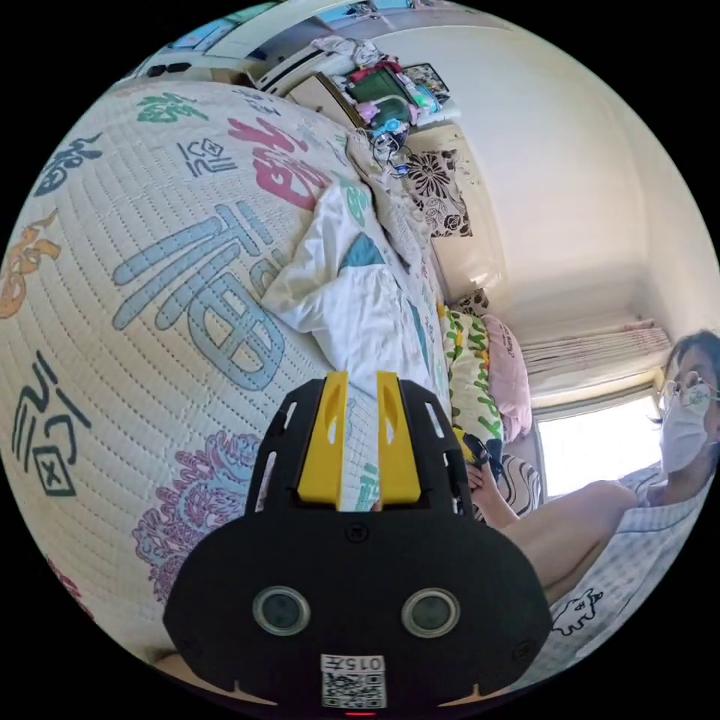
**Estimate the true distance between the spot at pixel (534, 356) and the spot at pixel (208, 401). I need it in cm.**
188

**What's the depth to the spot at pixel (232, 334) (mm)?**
121

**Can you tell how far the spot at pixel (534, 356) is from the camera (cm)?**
132

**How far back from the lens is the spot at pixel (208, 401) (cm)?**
10

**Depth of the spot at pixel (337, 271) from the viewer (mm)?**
243

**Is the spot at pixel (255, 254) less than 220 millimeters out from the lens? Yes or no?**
yes

